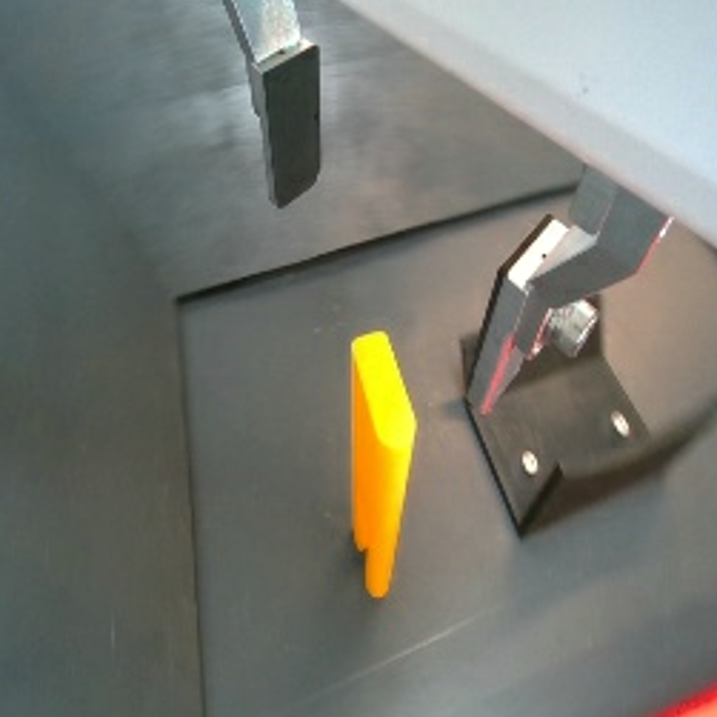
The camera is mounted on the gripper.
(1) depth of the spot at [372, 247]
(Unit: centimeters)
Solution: ~42.0 cm
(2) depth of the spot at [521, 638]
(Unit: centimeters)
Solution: ~27.1 cm
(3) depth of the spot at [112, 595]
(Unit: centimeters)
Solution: ~23.2 cm
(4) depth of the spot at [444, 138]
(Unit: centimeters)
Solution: ~41.5 cm
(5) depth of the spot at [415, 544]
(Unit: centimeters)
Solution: ~29.6 cm
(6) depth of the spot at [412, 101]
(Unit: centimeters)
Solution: ~40.5 cm
